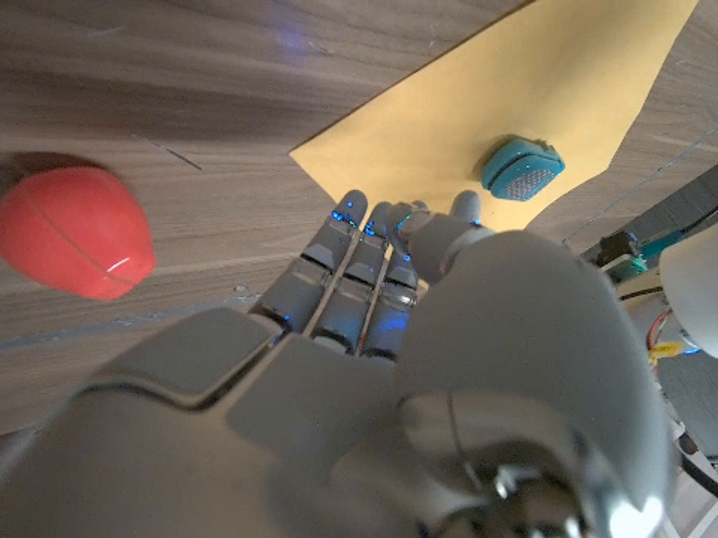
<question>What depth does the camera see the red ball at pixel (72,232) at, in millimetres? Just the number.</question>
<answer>168</answer>
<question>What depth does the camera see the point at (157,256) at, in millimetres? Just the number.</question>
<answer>273</answer>
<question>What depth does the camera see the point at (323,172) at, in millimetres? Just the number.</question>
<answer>250</answer>
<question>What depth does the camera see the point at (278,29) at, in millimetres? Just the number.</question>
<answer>162</answer>
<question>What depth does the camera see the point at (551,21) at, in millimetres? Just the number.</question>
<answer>200</answer>
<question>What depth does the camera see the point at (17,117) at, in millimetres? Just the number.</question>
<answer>162</answer>
